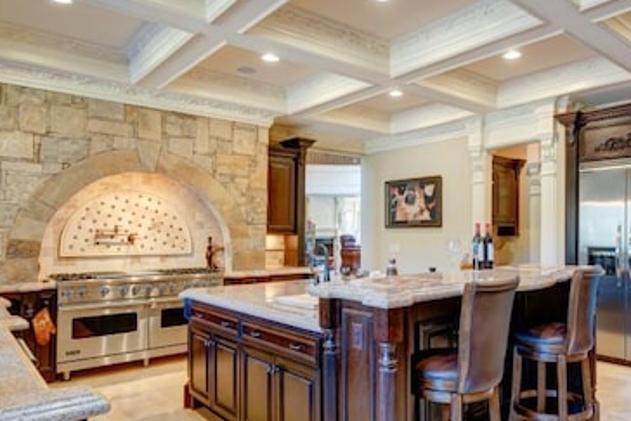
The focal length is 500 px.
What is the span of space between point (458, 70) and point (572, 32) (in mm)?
1719

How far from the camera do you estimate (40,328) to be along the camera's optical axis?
180 inches

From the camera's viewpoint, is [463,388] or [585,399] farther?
[585,399]

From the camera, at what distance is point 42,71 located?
4953 millimetres

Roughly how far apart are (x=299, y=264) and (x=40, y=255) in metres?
2.80

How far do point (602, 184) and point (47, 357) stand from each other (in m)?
5.44

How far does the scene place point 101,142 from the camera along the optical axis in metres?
5.32

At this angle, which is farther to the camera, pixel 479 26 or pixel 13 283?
pixel 13 283

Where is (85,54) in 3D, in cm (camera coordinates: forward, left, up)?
(499, 202, 141)

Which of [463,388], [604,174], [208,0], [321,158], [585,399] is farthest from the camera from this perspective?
[321,158]

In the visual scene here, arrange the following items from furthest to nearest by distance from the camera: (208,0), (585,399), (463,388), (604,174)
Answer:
(604,174)
(208,0)
(585,399)
(463,388)

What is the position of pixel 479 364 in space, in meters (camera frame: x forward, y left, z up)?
(2.17, -0.76, -0.71)

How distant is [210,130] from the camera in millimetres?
5909

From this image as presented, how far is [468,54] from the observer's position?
3812 millimetres

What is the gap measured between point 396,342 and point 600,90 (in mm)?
3982

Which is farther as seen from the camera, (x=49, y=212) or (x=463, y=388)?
(x=49, y=212)

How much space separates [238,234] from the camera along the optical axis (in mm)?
5986

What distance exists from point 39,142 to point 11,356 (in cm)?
363

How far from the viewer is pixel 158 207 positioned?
6.01 meters

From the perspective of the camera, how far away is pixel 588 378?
2919mm

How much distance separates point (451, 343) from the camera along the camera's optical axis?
274cm

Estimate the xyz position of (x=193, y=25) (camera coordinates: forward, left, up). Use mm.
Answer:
(3705, 812, 1292)

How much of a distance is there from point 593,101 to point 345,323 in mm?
4347
